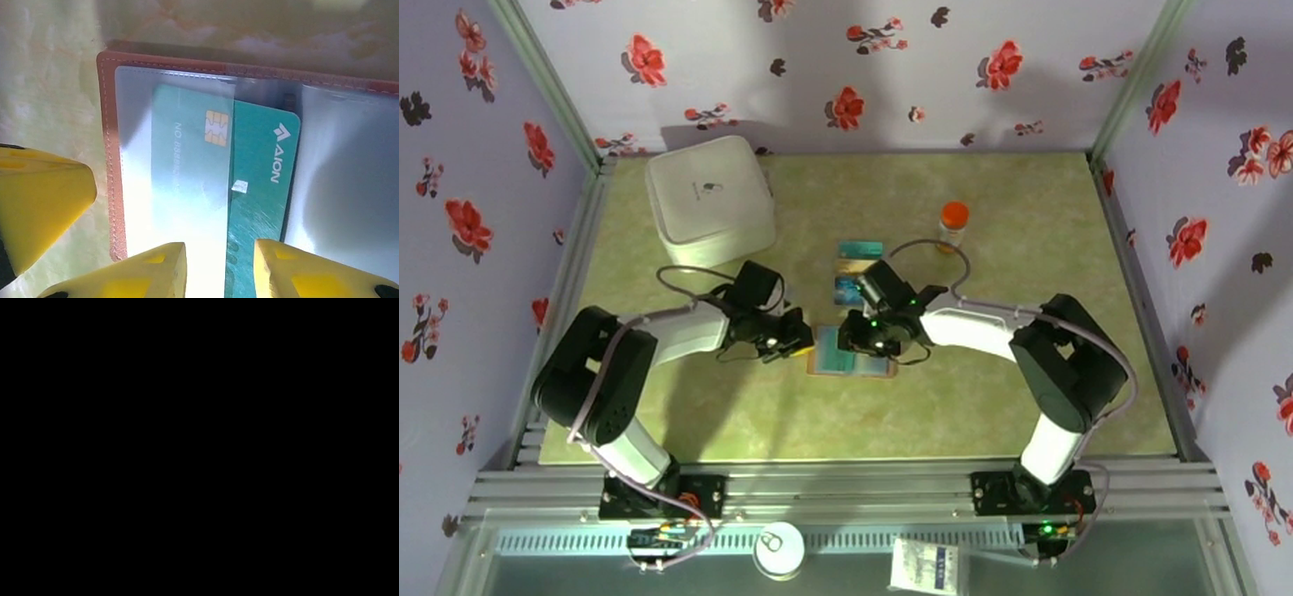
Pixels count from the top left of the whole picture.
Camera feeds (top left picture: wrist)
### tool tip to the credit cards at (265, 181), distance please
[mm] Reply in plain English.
The credit cards at (265, 181) lies roughly 26 mm from the fingertips.

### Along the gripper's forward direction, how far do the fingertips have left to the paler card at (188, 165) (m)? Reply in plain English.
Ignoring sideways offset, the paler card at (188, 165) is ahead of the fingertips along the gripper's pointing direction by 0.031 m.

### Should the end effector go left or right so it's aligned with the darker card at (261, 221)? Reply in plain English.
With respect to the fingers, the darker card at (261, 221) is located on the right.

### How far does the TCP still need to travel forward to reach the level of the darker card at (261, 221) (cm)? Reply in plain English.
The gripper's remaining advance to be level with the darker card at (261, 221) is 1.4 cm.

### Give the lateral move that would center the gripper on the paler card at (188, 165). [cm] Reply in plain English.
I need to move sideways to line up with the paler card at (188, 165), and the move is 1.1 cm left.

